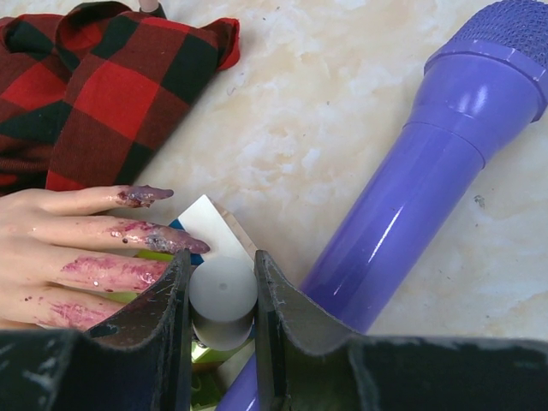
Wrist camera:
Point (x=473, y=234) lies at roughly seventeen centimetres from the camera.
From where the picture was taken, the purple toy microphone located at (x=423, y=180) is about fifteen centimetres away.
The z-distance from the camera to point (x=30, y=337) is three centimetres.
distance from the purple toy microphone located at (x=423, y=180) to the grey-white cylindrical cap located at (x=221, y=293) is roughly nine centimetres
